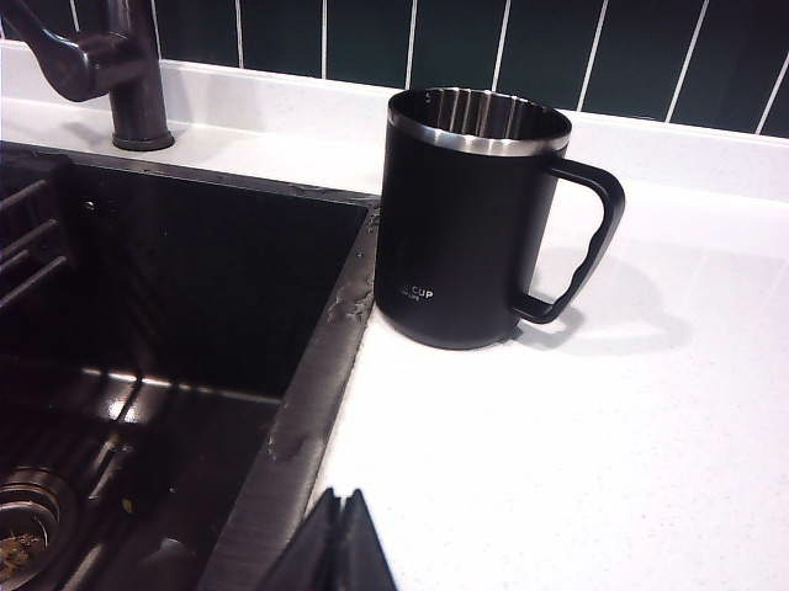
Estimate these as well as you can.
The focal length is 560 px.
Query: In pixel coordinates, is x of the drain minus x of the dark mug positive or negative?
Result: negative
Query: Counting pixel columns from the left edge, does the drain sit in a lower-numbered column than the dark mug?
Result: yes
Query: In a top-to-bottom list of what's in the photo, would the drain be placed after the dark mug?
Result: yes
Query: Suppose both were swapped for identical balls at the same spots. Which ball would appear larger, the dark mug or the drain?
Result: the dark mug
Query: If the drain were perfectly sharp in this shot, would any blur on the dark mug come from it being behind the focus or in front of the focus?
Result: in front of the focus
